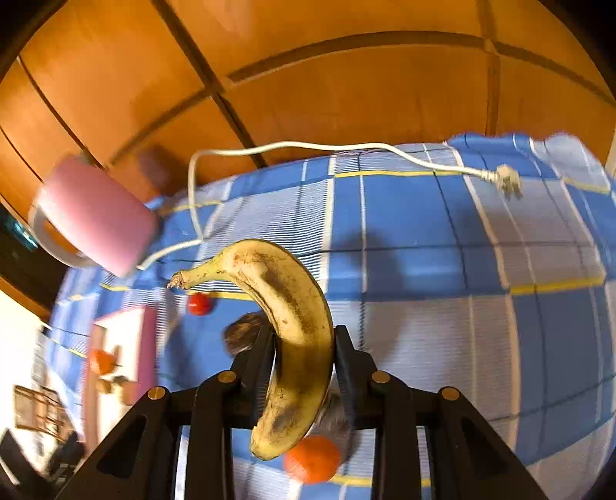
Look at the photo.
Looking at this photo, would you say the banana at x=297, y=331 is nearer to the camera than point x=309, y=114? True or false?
true
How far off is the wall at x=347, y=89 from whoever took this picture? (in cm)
23.9 cm
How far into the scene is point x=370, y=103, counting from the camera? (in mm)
251 mm
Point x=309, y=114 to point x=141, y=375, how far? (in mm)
394 mm
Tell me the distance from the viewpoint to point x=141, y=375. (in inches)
7.9 in
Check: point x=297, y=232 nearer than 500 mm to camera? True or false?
true
